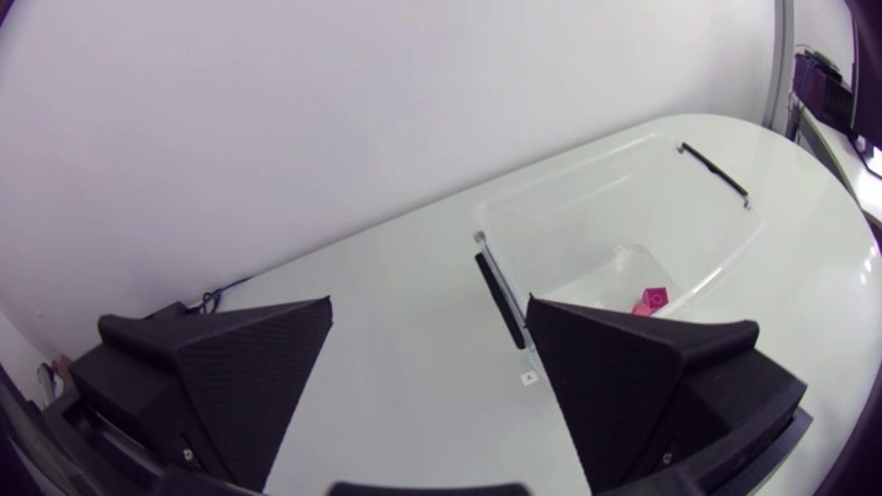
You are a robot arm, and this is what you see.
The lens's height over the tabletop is 38 cm.
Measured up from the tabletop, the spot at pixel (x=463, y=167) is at 5 cm.
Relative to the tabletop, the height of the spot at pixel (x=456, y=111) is 16 cm.
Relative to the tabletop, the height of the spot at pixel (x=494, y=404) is 0 cm.
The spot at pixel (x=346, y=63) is 30 cm above the tabletop.
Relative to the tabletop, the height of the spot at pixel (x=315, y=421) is 0 cm.
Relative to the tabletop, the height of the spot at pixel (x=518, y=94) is 15 cm.
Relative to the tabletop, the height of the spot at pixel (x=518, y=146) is 5 cm.
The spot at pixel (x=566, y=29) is 25 cm above the tabletop.
